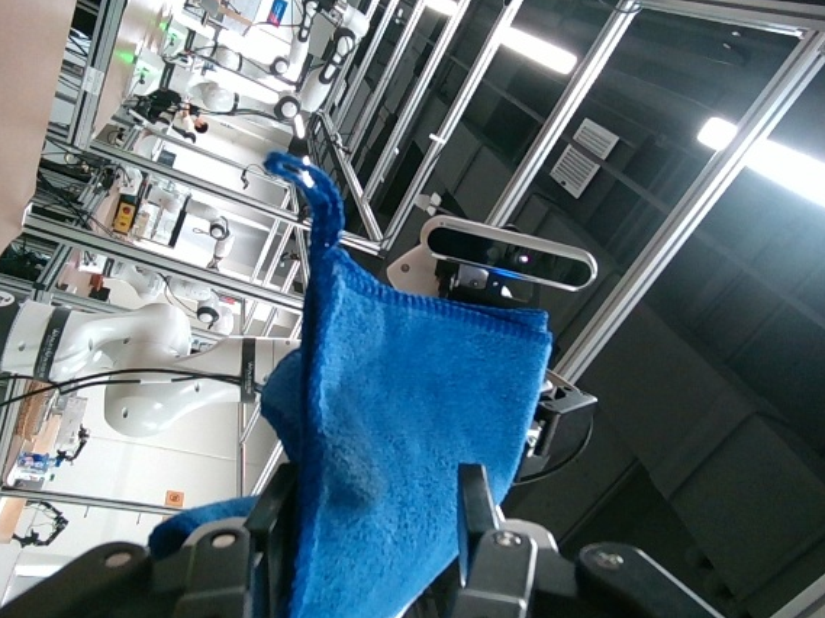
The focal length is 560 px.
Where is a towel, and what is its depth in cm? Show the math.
Location: (403, 388)
Edges: (261, 399), (534, 405)
Span in the image = √((534 - 261)² + (405 - 399)²) = 273 px
Real span ≈ 8.4 cm
Depth = focal length · real span / span in the image = 560 · 8.4 / 273 = 17.2 cm
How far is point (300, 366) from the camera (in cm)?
15.0
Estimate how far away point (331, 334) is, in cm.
15.0
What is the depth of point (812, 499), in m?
1.943
